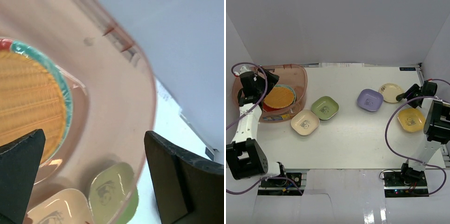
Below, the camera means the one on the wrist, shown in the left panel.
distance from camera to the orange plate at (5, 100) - 26.7cm
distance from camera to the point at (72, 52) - 40.5cm
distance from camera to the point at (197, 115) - 75.4cm
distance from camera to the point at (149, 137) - 13.7cm
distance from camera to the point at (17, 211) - 10.1cm
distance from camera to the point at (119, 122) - 48.8cm
